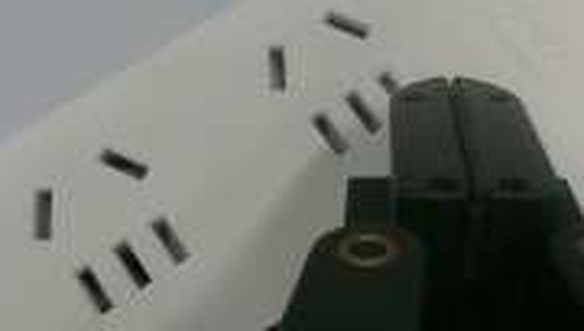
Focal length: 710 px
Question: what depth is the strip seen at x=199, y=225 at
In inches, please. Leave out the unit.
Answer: 4.4

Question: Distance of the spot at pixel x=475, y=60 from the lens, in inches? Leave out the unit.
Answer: 4.6

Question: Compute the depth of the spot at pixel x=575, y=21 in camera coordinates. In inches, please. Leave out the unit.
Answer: 4.6

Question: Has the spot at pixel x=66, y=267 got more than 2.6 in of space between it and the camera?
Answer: Yes

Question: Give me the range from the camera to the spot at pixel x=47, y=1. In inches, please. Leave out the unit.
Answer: 6.4

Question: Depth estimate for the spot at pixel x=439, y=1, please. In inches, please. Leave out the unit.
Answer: 4.7

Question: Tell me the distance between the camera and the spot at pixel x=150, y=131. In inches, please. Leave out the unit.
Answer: 4.6

